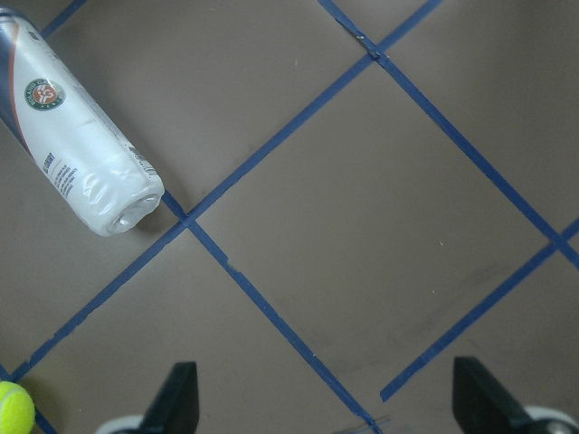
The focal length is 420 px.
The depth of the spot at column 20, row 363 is 40.9 centimetres.
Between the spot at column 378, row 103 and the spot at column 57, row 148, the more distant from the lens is the spot at column 378, row 103.
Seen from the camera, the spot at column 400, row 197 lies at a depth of 38.9 centimetres.
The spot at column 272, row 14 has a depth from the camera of 40.3 centimetres.
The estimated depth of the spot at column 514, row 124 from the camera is 38.4 centimetres.
